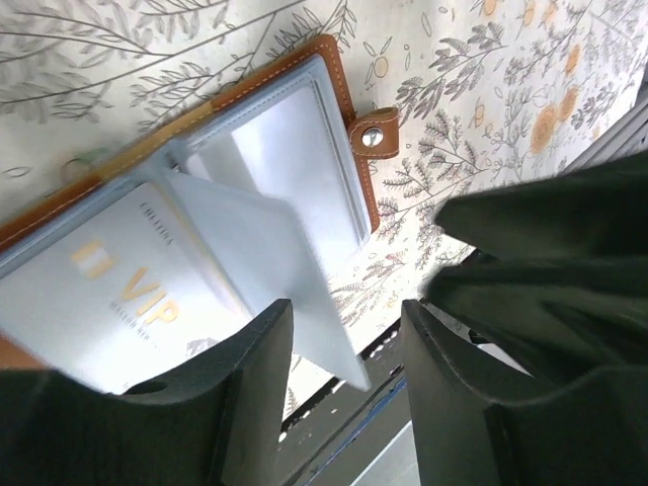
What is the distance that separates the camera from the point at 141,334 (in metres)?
0.158

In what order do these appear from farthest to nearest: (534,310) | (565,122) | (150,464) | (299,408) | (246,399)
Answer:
(565,122)
(299,408)
(534,310)
(246,399)
(150,464)

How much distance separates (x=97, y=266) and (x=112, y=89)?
2.11 inches

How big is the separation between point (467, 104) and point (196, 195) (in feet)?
0.598

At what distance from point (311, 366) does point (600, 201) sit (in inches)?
6.86

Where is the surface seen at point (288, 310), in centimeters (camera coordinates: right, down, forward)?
(-1.1, 2.0, 13.2)

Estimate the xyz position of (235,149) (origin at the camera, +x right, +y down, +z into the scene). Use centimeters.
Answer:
(-3.0, -3.2, 15.3)

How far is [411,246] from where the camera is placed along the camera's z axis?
274 millimetres

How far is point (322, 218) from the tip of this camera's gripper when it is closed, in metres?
0.054

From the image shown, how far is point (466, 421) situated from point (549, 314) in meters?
0.076

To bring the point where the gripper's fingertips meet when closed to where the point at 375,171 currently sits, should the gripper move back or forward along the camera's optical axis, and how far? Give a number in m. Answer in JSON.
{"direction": "forward", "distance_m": 0.075}

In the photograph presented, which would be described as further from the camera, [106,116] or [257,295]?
[257,295]

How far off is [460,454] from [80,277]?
0.121 m

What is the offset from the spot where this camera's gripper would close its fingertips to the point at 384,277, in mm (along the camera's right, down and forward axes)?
(29, 1, 118)

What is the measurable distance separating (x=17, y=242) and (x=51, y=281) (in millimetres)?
14

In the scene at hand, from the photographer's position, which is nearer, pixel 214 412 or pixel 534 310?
pixel 214 412

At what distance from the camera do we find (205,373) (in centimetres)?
8.3

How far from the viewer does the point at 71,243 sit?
132 millimetres

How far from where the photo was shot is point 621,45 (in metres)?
0.384

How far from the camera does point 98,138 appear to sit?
13.5 cm

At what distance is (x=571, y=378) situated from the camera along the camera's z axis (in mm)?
130

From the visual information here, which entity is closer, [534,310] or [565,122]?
[534,310]

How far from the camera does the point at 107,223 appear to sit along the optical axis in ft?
0.448

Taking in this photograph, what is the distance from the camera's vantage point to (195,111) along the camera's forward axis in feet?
0.490

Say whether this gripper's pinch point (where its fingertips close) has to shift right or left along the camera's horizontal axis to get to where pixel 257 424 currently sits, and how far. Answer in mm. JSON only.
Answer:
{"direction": "left", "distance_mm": 22}

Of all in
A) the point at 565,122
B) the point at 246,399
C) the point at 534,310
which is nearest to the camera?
the point at 246,399

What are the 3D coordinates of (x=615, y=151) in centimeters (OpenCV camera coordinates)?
(34.5, -10.9, 49.0)
